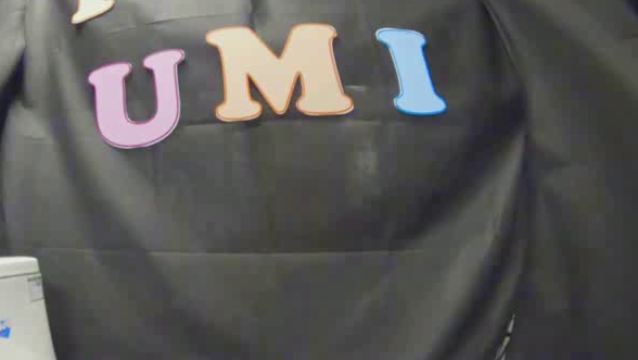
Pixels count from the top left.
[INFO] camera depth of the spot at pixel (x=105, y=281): 30.2 inches
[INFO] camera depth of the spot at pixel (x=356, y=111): 34.2 inches
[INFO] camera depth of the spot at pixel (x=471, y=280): 33.5 inches
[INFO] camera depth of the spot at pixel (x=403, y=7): 36.5 inches
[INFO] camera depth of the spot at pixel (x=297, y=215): 32.8 inches
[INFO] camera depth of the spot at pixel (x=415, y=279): 33.2 inches
